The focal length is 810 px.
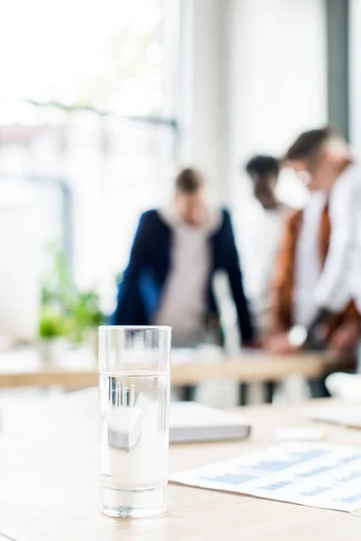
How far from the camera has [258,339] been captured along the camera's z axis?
135 inches

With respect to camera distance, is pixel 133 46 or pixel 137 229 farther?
pixel 133 46

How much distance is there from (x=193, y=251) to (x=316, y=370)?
2.15ft

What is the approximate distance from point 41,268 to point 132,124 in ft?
6.97

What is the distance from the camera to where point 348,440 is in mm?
1158

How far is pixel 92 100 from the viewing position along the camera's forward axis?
15.7 ft

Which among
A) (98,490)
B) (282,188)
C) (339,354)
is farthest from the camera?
(282,188)

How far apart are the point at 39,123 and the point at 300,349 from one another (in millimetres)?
2324

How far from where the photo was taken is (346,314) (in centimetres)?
307

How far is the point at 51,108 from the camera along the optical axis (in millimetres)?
4707

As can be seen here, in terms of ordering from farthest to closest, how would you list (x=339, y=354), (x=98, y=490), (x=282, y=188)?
(x=282, y=188) → (x=339, y=354) → (x=98, y=490)

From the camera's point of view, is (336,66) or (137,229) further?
(336,66)

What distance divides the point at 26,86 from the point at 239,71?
1339 mm

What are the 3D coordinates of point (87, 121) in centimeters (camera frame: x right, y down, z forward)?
(-55, -89, 484)

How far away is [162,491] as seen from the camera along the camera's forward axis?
741mm

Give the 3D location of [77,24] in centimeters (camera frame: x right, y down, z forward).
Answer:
(-60, -142, 471)

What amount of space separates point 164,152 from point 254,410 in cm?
381

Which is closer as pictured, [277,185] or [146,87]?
[277,185]

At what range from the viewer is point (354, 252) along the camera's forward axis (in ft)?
9.44

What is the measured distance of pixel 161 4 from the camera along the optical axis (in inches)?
200

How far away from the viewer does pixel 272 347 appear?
3.19m

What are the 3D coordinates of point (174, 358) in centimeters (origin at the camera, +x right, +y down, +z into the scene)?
(-2, 31, 291)

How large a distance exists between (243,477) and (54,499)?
0.21 m
